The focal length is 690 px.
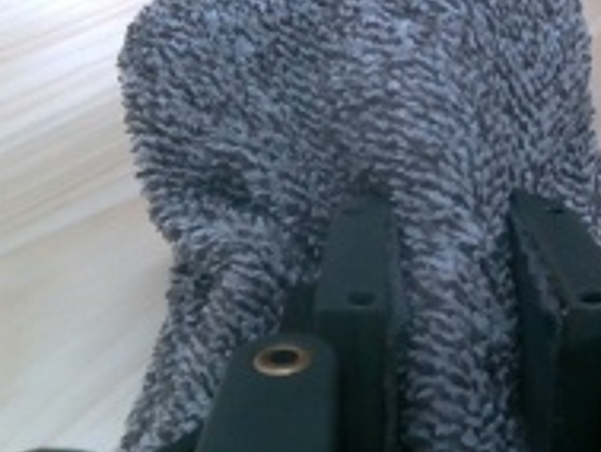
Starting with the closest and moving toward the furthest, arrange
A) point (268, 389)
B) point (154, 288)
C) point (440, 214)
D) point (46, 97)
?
1. point (268, 389)
2. point (440, 214)
3. point (154, 288)
4. point (46, 97)

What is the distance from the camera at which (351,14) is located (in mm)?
96

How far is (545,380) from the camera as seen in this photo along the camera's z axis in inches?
2.89

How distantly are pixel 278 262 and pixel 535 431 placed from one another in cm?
3.9

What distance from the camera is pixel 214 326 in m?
0.09

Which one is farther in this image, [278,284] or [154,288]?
[154,288]

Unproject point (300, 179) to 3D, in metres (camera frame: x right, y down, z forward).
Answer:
(0.000, -0.006, 0.095)

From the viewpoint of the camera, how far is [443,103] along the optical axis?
90mm

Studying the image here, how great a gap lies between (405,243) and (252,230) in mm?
22

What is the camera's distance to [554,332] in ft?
0.23

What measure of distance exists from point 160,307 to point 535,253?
112 mm

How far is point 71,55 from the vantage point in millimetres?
211

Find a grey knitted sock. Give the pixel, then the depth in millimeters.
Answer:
(376, 65), 92 millimeters

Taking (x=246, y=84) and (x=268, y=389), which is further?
(x=246, y=84)

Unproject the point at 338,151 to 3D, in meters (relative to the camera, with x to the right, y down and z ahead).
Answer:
(0.005, -0.010, 0.093)

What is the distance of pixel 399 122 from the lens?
0.09 metres

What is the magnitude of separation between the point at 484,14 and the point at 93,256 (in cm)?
11.9

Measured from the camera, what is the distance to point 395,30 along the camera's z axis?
0.09 m
